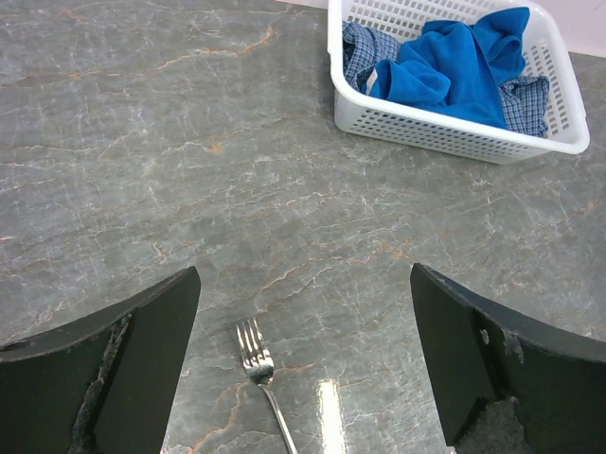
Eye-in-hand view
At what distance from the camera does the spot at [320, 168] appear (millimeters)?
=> The spot at [320, 168] sits about 470 millimeters away.
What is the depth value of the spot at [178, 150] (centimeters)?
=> Around 42.8 centimeters.
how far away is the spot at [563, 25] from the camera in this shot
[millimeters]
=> Depth: 676 millimeters.
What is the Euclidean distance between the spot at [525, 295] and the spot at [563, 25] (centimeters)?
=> Close to 53.4 centimeters.
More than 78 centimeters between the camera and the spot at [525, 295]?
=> Nope
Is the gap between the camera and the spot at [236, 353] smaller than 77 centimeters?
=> Yep
